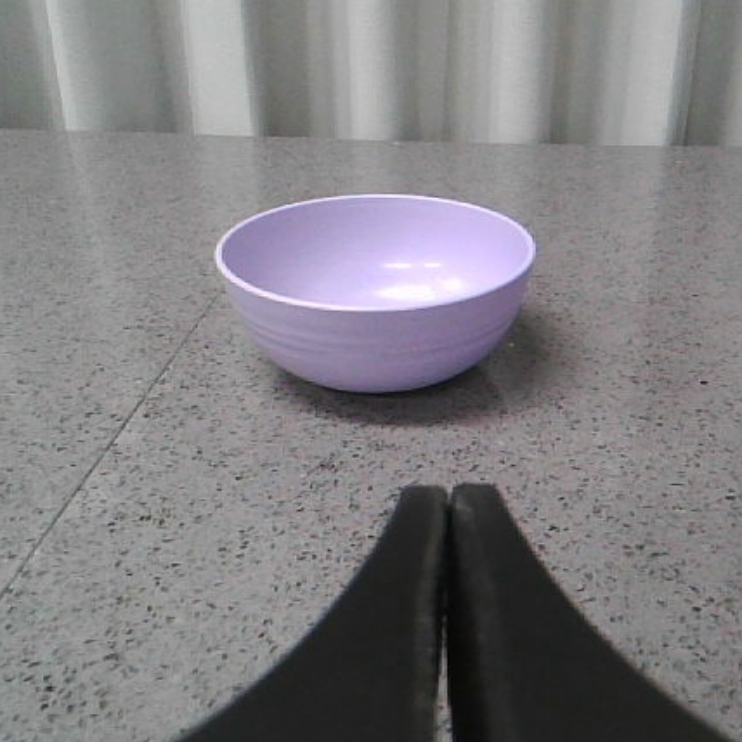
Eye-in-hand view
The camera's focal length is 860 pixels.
[request] State whether the bowl near (373, 288) appears left or right of the gripper.
[reply] left
[request] How far ahead of your fingertips is the bowl near (373, 288), counting only the way the gripper faces? Give it in millimeters. Digits only.
[reply] 302
